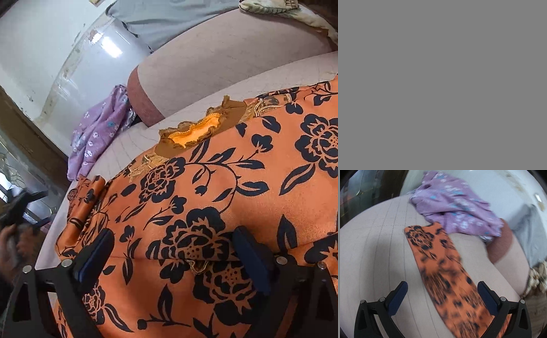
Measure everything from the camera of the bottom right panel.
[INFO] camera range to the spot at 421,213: 10 inches
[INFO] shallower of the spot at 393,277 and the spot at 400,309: the spot at 400,309
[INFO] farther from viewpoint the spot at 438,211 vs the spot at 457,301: the spot at 438,211
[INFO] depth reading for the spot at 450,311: 6 inches
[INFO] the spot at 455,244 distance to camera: 10 inches
